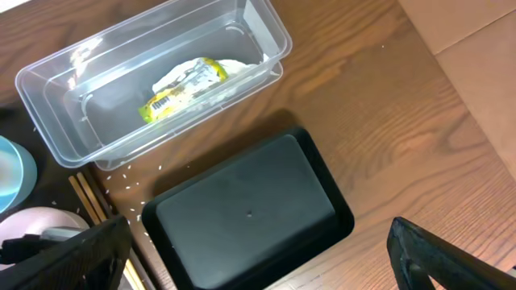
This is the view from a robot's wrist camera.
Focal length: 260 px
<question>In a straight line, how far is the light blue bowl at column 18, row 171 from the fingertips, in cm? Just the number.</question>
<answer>40.6</answer>
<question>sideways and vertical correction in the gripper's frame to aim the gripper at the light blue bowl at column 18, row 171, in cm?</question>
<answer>31.9 to the left, 10.8 down</answer>
